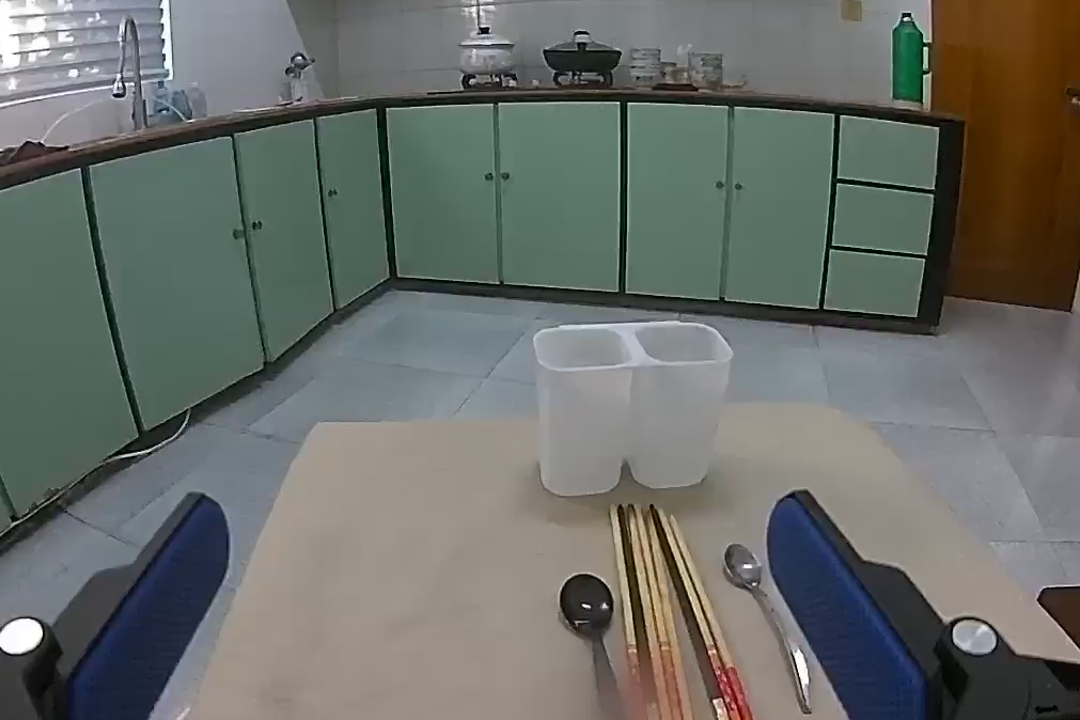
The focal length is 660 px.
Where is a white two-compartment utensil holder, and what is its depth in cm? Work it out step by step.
Position in the image: (623, 393)
Endpoints: (538, 412), (721, 403)
Size in the image = sqrt((721 - 538)**2 + (412 - 403)**2) = 183 px
Real size ~ 14.3 cm
Depth = focal length * real size / size in the image = 660 * 14.3 / 183 = 51.6 cm
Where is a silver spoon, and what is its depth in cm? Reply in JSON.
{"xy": [741, 566], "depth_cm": 41.8}
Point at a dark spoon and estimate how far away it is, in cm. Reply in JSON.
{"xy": [588, 606], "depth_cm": 38.9}
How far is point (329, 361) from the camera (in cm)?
200.7
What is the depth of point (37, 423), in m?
1.158
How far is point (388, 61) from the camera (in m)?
2.896
